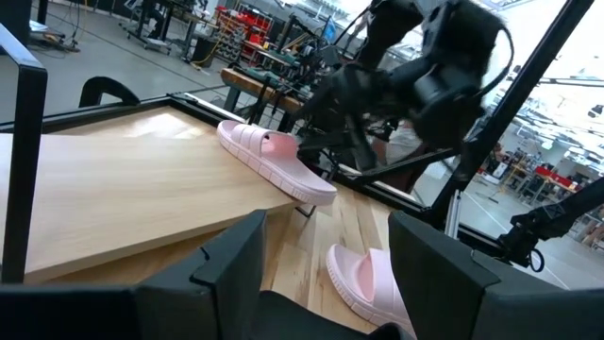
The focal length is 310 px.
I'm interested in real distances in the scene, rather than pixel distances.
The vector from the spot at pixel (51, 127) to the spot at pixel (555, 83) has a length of 4.719 m.
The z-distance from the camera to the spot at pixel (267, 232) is 0.437 m.
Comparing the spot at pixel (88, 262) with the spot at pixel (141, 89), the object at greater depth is the spot at pixel (141, 89).
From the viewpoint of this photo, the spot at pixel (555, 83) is 3.598 m away.
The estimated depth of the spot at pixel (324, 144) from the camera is 0.496 m.
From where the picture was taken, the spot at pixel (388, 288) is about 0.346 m away.
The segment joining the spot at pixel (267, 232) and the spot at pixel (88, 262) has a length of 0.235 m.
